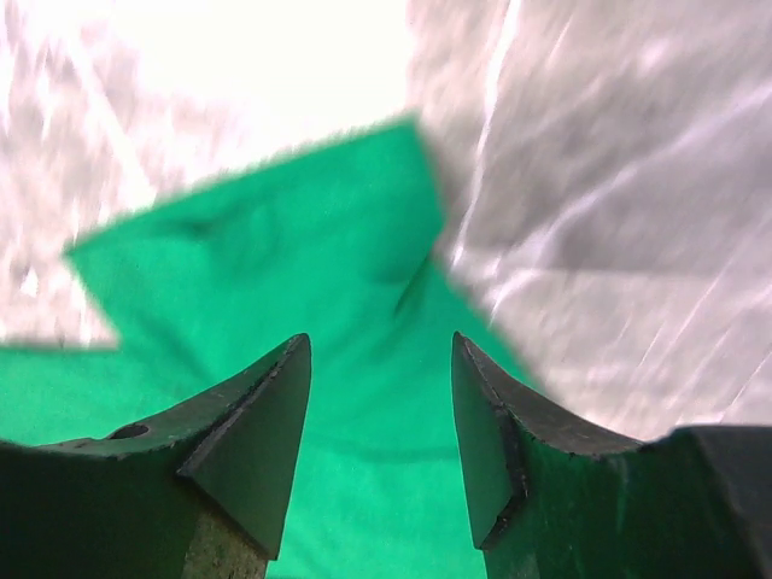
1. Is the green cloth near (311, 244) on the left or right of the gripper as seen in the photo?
left
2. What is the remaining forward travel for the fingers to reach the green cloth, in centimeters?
4.9
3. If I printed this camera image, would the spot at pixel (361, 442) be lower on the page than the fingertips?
yes
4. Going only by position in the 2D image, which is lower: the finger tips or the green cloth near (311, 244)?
the finger tips
